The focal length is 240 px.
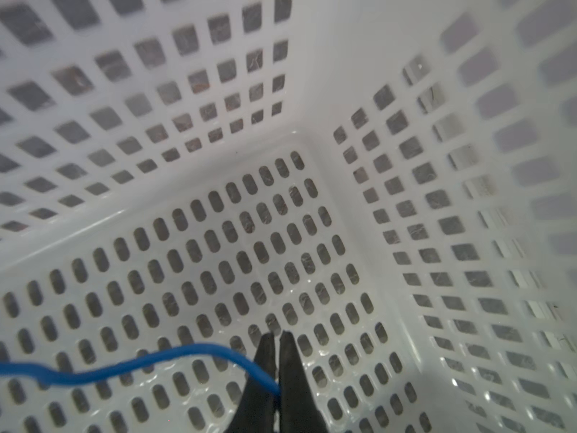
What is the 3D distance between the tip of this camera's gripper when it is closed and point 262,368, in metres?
0.03

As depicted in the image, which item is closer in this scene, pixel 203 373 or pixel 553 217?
pixel 553 217

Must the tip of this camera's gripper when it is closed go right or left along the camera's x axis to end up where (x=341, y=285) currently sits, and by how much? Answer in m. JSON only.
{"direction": "right", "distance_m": 0.034}

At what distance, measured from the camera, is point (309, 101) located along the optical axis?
4.33 inches

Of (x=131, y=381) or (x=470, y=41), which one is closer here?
(x=470, y=41)

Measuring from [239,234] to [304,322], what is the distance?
0.171 ft

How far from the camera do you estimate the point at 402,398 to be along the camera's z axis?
0.13 metres

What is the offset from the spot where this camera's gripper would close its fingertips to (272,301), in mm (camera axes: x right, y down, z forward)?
(-1, -8, 24)

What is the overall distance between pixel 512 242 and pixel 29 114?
0.14 m

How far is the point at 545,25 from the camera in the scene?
0.06 meters

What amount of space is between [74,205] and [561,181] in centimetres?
15.8

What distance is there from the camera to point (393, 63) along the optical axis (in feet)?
0.28

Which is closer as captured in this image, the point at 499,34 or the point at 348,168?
the point at 499,34

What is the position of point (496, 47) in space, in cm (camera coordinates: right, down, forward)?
(5.4, -4.1, 6.5)

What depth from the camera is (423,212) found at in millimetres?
102

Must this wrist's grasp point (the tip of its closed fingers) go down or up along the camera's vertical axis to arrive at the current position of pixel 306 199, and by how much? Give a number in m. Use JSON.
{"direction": "up", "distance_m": 0.056}

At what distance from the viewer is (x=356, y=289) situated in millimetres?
129

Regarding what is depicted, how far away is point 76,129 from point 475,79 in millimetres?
117

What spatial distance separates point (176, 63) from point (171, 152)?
3.6 cm

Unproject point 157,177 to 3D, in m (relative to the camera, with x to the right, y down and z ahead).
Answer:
(-0.058, -0.016, 0.104)

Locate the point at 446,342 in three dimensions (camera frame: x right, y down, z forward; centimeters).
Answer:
(7.3, 5.4, 12.0)

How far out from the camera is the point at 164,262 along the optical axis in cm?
11.1

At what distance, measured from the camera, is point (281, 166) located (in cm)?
12.6

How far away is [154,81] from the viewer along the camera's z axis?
6.9cm

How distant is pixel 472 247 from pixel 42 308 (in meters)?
0.17
